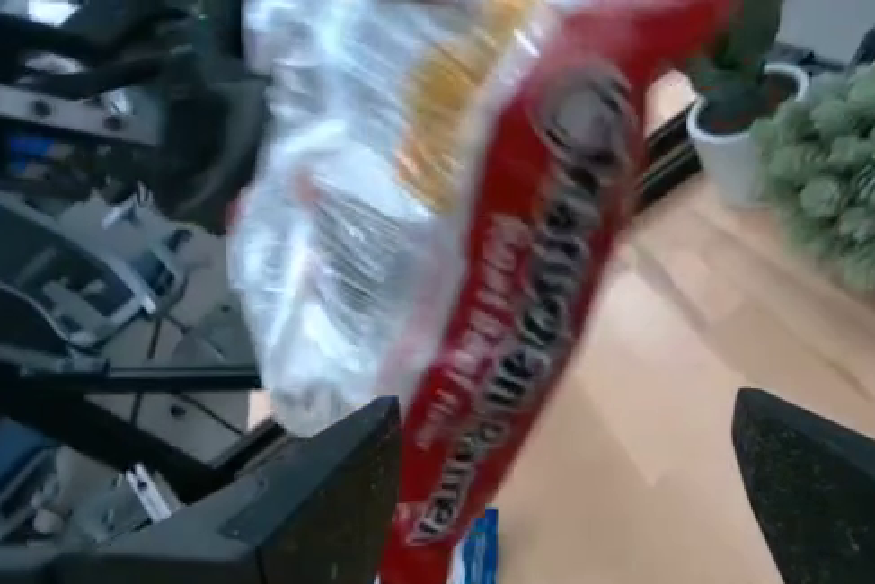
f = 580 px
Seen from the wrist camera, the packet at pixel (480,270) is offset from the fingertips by 1.8 centimetres left.
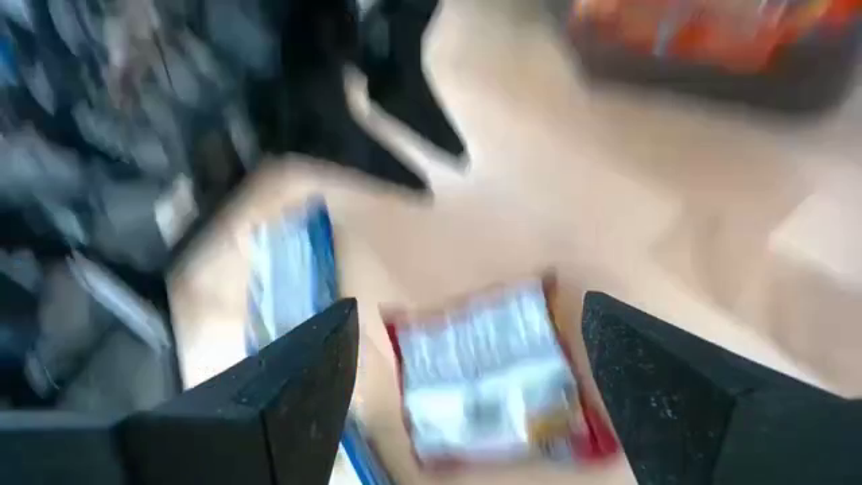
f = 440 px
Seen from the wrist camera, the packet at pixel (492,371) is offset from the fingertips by 2.9 centimetres right.
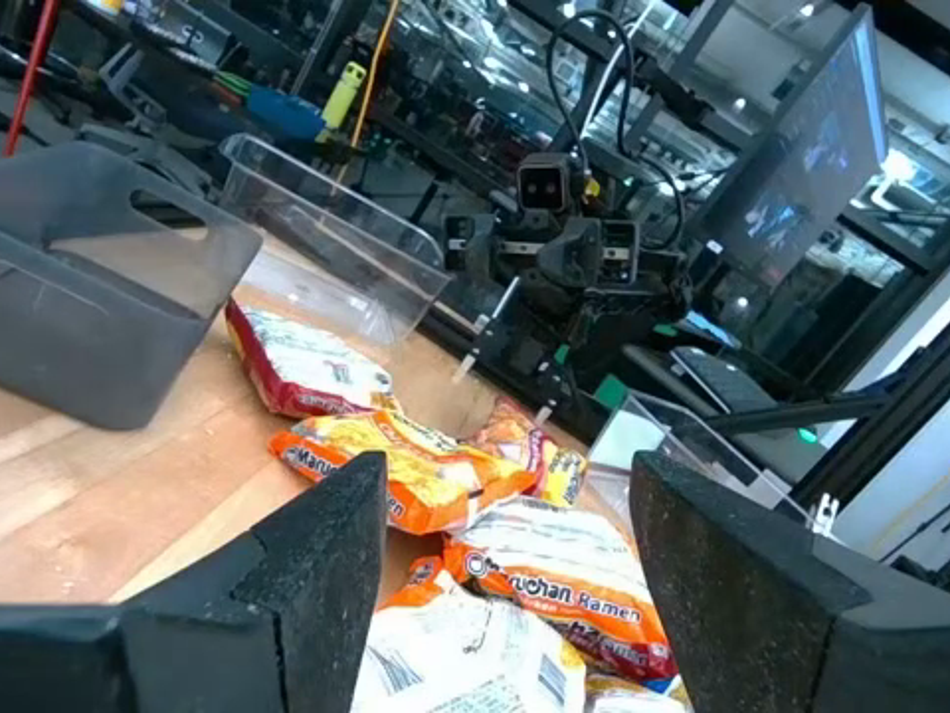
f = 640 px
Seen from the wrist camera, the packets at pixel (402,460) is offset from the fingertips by 3.7 centimetres left.
